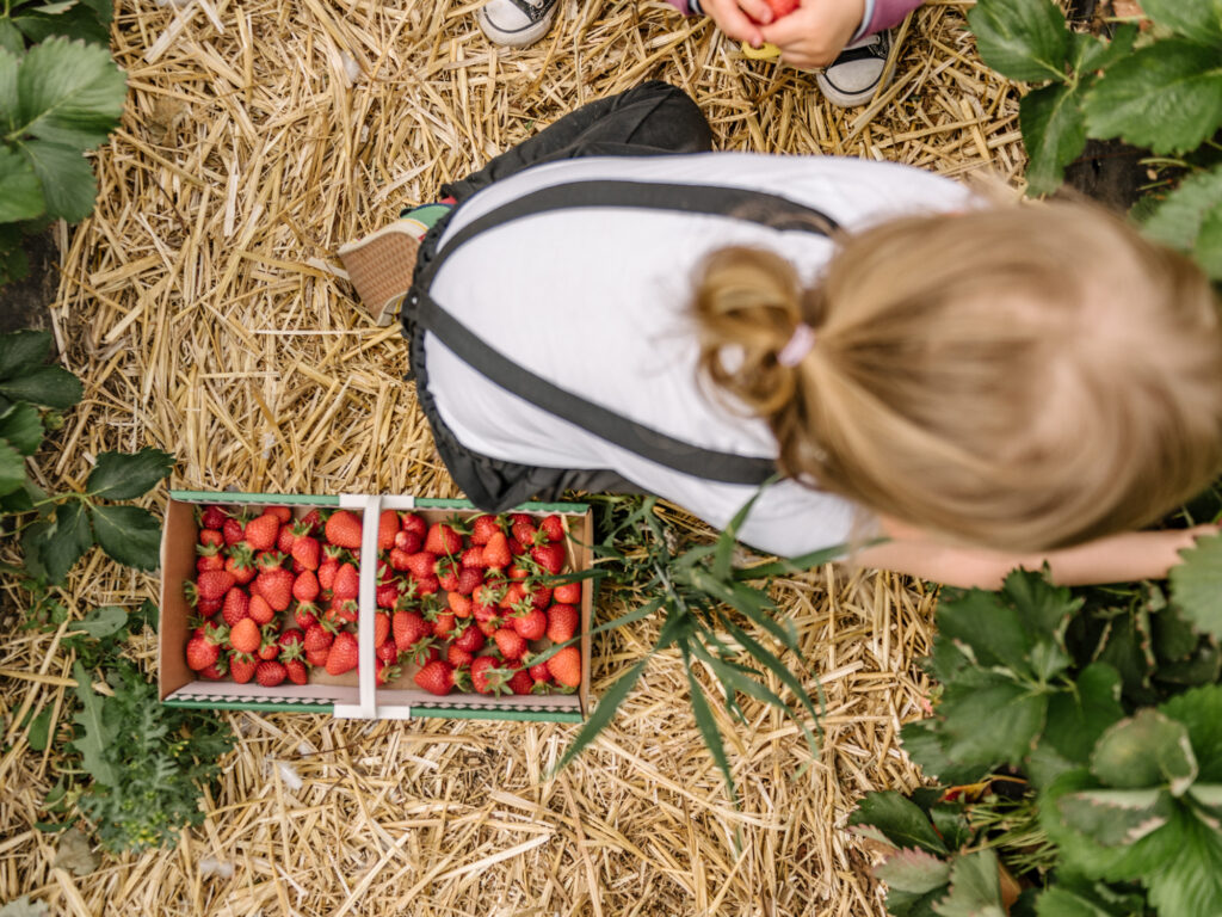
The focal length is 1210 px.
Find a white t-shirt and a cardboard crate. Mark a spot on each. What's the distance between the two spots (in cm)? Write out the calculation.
White t-shirt: at (645, 321), depth ≈ 68.9 cm
Cardboard crate: at (356, 681), depth ≈ 110.4 cm
Offset in the image plane ≈ 37.8 cm
Depth offset = 110.4 - 68.9 = 41.5 cm
Straight-line distance = sqrt(offset in the image plane^2 + depth offset^2) = sqrt(37.8^2 + 41.5^2) = 56.1 cm
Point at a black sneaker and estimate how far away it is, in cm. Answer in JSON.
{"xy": [856, 71], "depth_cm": 103.3}
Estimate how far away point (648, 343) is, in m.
0.688
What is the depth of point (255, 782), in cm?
113.7
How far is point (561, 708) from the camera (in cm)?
105.2
